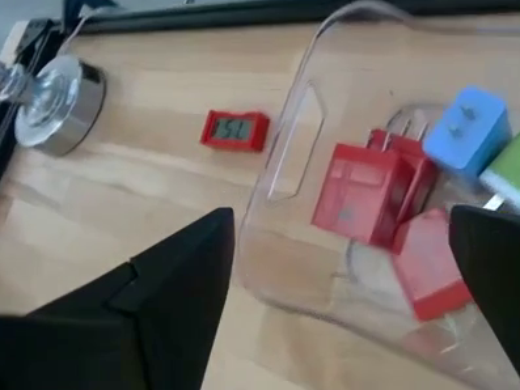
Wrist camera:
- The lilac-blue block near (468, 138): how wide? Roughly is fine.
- 39 mm
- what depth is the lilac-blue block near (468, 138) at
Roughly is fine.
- 233 mm
